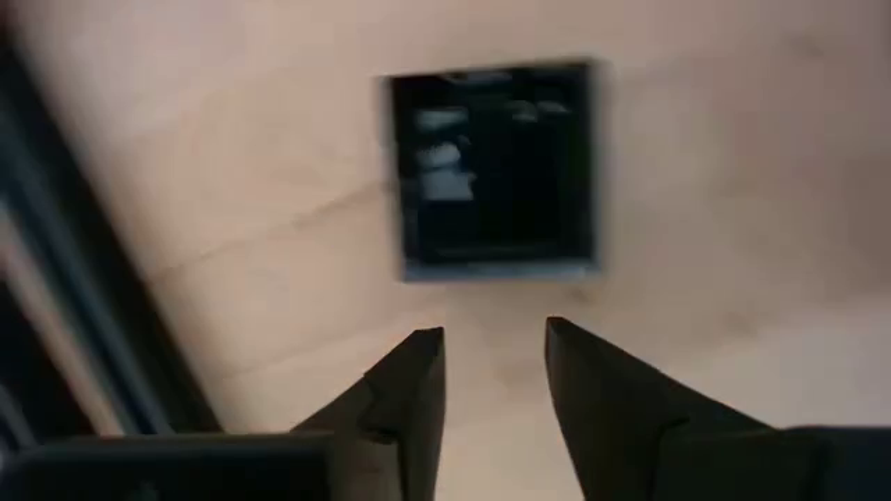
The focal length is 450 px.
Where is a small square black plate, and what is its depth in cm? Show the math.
Position in the image: (493, 131)
Opposite edges: (491, 69), (497, 276)
Span in pixels = √((497 - 491)² + (276 - 69)²) = 207 px
Actual span ≈ 5.8 cm
Distance = focal length · actual span / span in pixels = 450 · 5.8 / 207 = 12.6 cm
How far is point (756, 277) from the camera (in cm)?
14.5
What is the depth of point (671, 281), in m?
0.15
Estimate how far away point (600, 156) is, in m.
0.14
